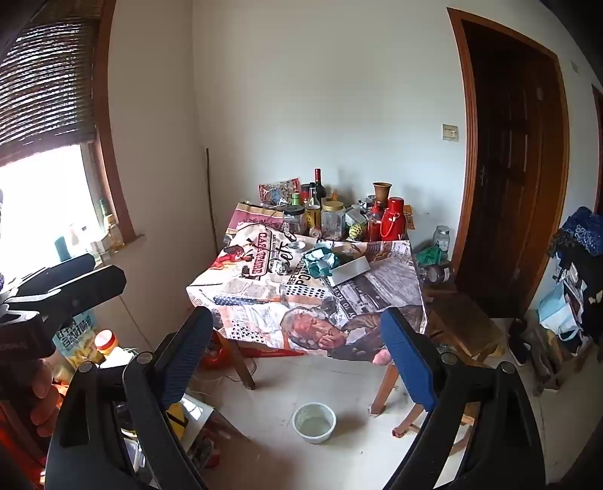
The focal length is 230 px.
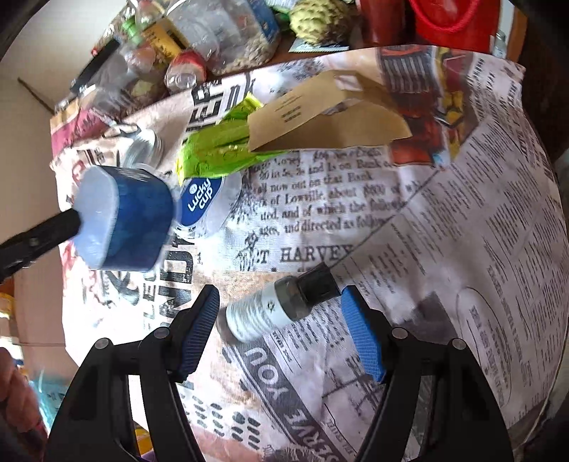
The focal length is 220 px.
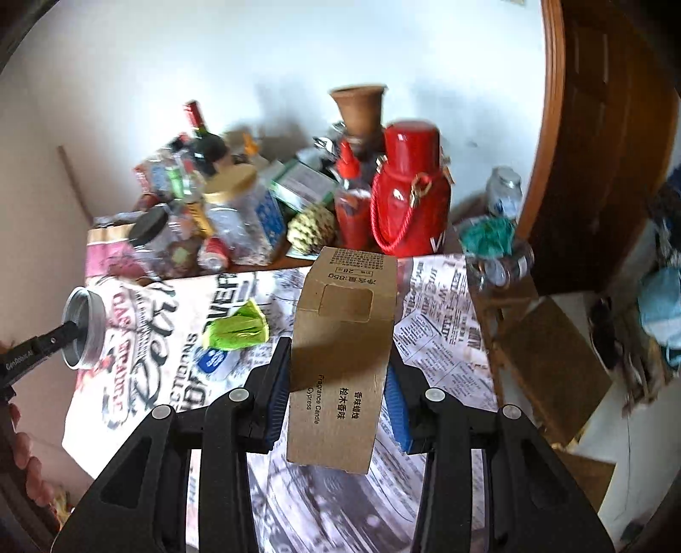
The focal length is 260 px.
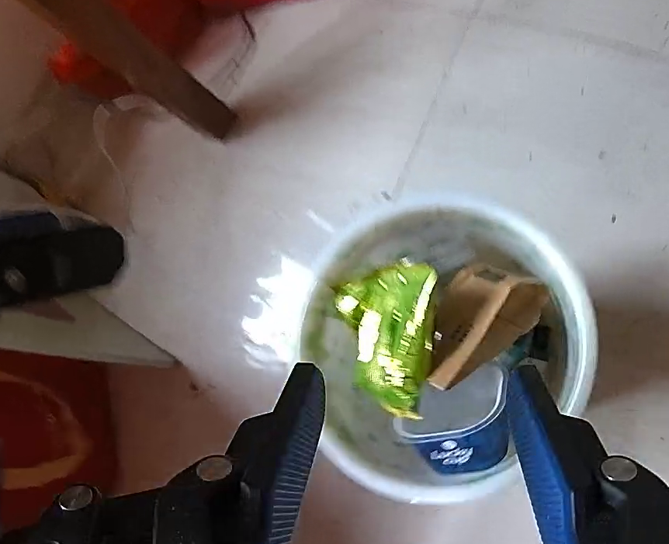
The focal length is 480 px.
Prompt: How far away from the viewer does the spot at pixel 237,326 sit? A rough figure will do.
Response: 54cm

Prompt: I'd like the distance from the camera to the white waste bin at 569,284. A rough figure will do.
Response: 26cm

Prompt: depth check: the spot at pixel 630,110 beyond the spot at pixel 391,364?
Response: yep

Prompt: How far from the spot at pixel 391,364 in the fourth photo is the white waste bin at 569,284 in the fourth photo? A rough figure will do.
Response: 12cm

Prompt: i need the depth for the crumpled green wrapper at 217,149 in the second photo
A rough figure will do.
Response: 15cm

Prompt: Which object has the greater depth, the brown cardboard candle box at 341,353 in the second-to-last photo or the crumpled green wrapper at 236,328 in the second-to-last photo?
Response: the crumpled green wrapper

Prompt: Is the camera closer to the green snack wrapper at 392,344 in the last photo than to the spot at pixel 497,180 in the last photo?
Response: yep

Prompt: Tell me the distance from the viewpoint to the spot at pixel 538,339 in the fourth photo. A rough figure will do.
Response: 30cm

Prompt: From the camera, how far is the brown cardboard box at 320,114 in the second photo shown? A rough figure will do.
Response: 12cm

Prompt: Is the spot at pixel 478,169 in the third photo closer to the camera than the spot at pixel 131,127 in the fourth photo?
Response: yep

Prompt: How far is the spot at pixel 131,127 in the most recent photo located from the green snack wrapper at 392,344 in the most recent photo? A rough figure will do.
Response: 62cm

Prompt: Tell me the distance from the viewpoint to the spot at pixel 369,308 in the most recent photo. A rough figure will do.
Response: 27cm

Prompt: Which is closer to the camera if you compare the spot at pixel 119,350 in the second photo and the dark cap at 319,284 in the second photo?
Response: the spot at pixel 119,350 in the second photo

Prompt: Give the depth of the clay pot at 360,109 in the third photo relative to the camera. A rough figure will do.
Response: 31cm

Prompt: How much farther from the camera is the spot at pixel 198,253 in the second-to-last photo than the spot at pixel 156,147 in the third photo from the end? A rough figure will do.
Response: 24cm

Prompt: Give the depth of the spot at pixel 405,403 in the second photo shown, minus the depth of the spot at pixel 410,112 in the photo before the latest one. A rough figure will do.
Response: -45cm

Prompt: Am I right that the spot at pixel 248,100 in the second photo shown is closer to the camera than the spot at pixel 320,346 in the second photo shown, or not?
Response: nope

